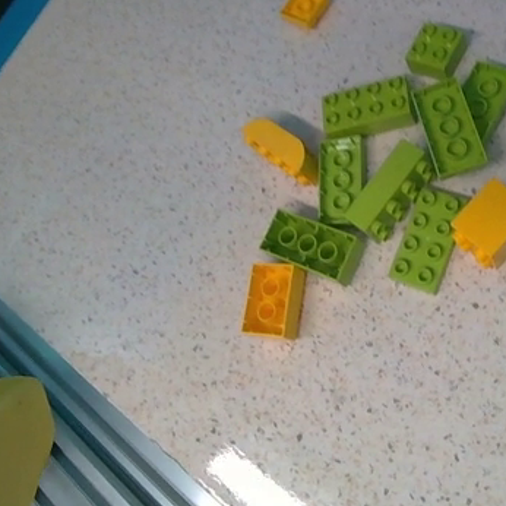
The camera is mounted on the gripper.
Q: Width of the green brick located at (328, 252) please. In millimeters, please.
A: 32 millimeters
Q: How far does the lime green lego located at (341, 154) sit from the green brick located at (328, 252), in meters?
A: 0.072 meters
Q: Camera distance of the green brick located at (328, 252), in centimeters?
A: 38.1 centimeters
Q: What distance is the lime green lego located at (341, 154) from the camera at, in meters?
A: 0.407 meters
